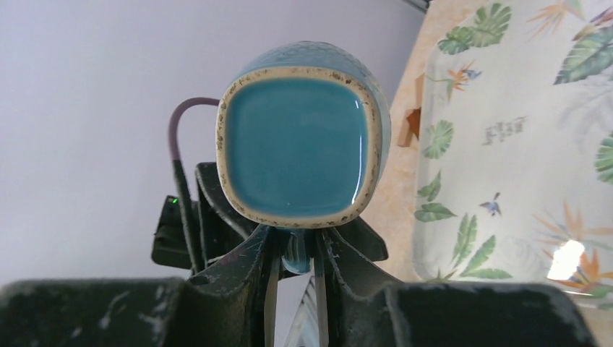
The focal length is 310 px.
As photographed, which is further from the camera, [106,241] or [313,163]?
[106,241]

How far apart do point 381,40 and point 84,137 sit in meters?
0.663

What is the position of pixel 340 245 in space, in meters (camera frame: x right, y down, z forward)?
(0.011, 0.023, 0.102)

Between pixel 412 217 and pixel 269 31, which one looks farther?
pixel 269 31

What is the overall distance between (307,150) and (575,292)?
0.358 m

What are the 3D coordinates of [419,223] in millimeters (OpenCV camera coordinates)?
(185, 78, 512)

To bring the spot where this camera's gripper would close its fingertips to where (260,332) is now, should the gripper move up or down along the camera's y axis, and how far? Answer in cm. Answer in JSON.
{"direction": "down", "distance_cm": 1.9}

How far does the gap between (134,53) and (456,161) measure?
61.0 centimetres

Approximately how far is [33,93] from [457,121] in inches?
29.19

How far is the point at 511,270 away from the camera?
1.189 ft

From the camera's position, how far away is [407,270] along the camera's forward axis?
0.520 meters

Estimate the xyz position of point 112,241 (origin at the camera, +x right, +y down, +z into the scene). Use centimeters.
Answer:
(-40.9, 13.9, 65.3)

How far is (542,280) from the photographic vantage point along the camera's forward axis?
33.0 centimetres

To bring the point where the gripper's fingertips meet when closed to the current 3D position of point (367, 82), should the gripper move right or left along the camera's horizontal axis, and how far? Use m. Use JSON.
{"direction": "right", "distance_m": 0.022}

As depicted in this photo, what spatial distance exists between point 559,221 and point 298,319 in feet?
2.131

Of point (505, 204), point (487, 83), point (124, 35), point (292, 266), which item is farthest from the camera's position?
point (124, 35)

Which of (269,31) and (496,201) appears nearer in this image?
(496,201)

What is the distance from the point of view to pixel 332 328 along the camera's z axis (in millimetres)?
65

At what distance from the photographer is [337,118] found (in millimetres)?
89

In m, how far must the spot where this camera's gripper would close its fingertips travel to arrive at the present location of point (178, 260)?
0.226

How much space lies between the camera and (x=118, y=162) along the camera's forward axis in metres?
0.624

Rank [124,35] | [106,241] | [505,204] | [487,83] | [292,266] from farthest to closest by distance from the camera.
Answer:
1. [106,241]
2. [124,35]
3. [487,83]
4. [505,204]
5. [292,266]

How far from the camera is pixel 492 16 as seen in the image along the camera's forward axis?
50.1cm

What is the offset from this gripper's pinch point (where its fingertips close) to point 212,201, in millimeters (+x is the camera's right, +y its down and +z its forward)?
(-63, -2, 73)

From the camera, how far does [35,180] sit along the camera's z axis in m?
0.587

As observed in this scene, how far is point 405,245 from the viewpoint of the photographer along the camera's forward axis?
54.1cm

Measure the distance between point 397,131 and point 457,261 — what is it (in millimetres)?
313
